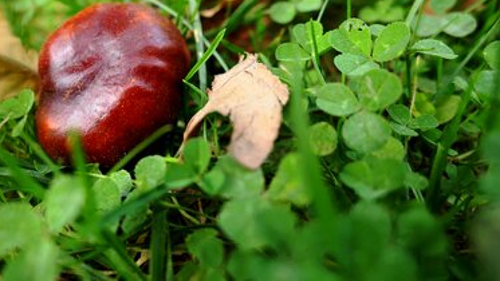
A grasp on the shiny brown chestnut at column 109, row 80 requires a jaw opening of about 1.2 inches.
To grasp the blade of grass at column 311, row 163, the gripper must open about 0.1 inches.
From where the picture was taken, the shiny brown chestnut at column 109, row 80 is about 6.8 inches away.
Measured in 3D, the distance from the shiny brown chestnut at column 109, row 80 to the blade of grass at column 311, row 163 is 2.2 inches.
